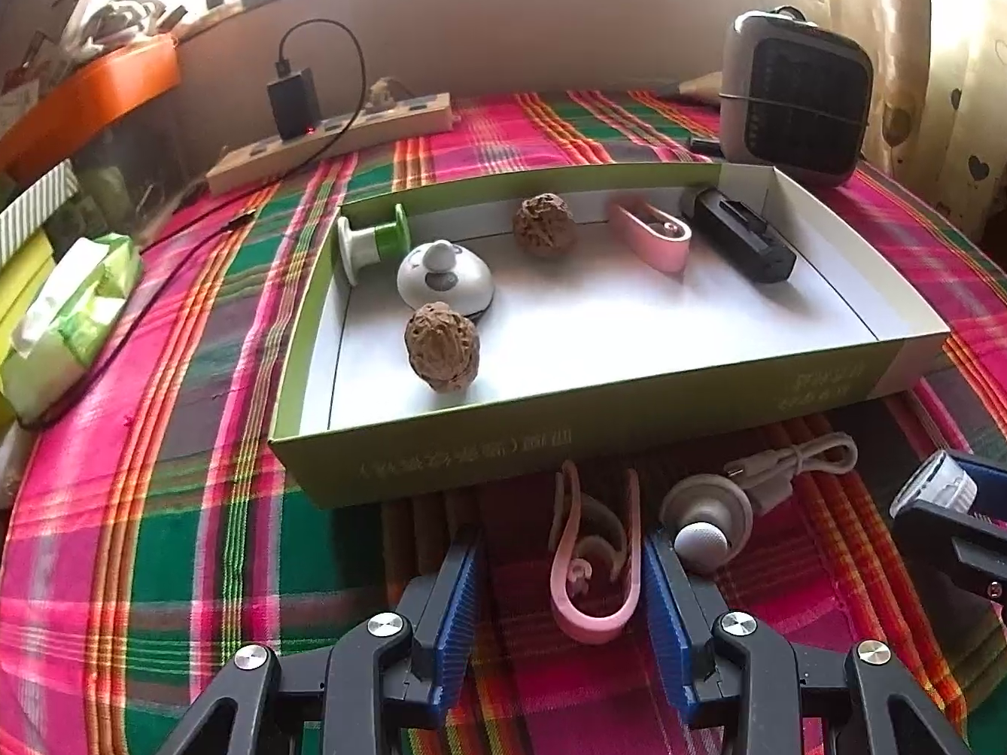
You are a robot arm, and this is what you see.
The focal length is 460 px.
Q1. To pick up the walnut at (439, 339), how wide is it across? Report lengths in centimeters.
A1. 2.3 centimetres

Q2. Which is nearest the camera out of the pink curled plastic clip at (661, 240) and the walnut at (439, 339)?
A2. the walnut

